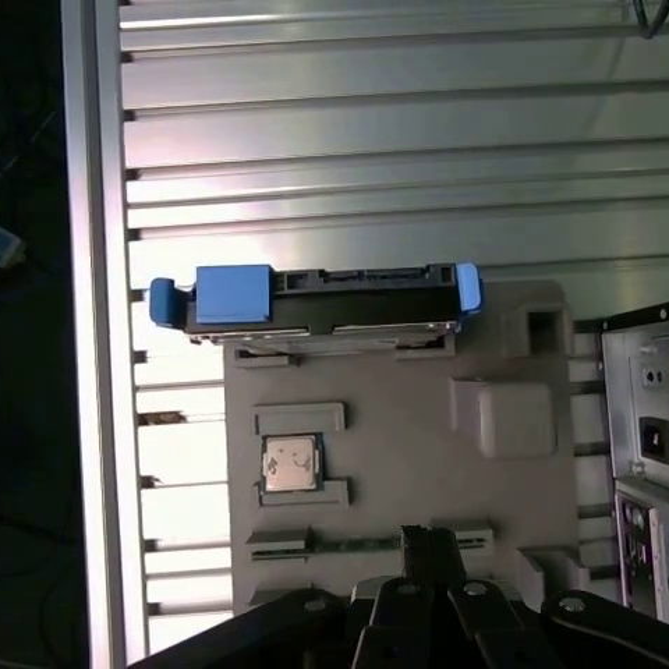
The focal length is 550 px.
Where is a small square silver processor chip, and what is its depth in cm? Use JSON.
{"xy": [290, 466], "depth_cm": 33.3}
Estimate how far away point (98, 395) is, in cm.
34.9
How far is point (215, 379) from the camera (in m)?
0.351
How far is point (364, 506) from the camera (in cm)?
34.3
